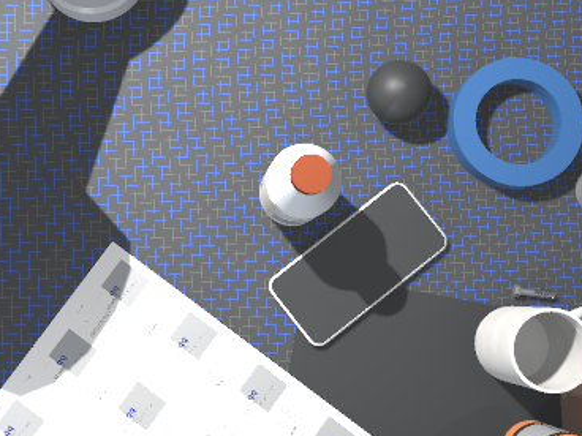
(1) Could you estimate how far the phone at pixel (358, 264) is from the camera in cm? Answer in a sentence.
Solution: In camera coordinates, the phone at pixel (358, 264) has a depth of 86.7 cm.
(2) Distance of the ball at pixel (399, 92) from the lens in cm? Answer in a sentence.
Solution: The ball at pixel (399, 92) is at a depth of 83.4 cm.
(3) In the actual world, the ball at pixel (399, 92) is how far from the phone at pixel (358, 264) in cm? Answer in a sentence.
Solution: The distance separating the ball at pixel (399, 92) and the phone at pixel (358, 264) is roughly 15.4 cm.
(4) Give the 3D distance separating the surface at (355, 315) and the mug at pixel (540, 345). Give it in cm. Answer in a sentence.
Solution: The segment joining the surface at (355, 315) and the mug at pixel (540, 345) has a length of 16.4 cm.
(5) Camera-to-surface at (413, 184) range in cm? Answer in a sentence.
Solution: Looking through the camera, the surface at (413, 184) is about 88.6 cm away.
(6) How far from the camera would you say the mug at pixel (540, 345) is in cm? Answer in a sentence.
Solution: The mug at pixel (540, 345) has a depth from the camera of 88.1 cm.
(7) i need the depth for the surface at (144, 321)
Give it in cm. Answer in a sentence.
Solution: Looking through the camera, the surface at (144, 321) is about 85.2 cm away.
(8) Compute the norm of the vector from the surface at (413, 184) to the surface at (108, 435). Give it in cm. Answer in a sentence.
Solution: The direct distance between the surface at (413, 184) and the surface at (108, 435) works out to 35.0 cm.
